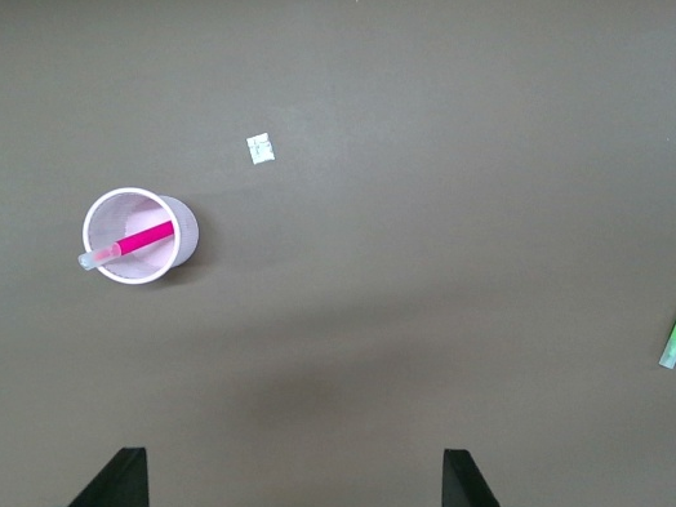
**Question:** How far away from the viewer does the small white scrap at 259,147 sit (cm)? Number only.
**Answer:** 55.3

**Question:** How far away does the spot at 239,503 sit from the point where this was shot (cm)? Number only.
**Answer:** 59.5

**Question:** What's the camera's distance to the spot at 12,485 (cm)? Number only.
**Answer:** 57.8

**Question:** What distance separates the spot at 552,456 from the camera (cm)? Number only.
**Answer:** 60.8

